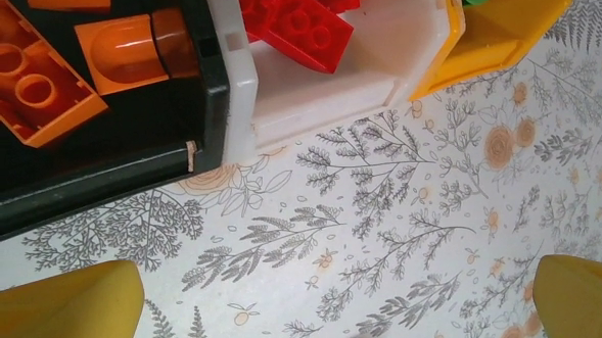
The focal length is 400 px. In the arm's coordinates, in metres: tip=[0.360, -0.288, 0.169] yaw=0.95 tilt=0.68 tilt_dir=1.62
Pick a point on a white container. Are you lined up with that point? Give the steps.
White container: pixel (401, 22)
Where the gripper would land if lowered vertically: (191, 183)
Gap right in the image ≈ 0.103 m
Gap up in the image ≈ 0.087 m
Image right, in the arm's axes = (cos(yaw), sin(yaw)) = (cos(0.95), sin(0.95)) = (0.582, 0.813)
Image up, in the arm's axes = (-sin(yaw), cos(yaw)) = (-0.813, 0.582)
Move = gap right × image right + gap up × image up = 0.103 × (0.582, 0.813) + 0.087 × (-0.813, 0.582) = (-0.011, 0.134) m
New position = tip + move = (0.360, -0.288) + (-0.011, 0.134) = (0.349, -0.154) m
Length of the move = √((-0.011)² + 0.134²) = 0.134 m
Lined up (within 0.02 m)? 0.134 ≥ 0.02, so no
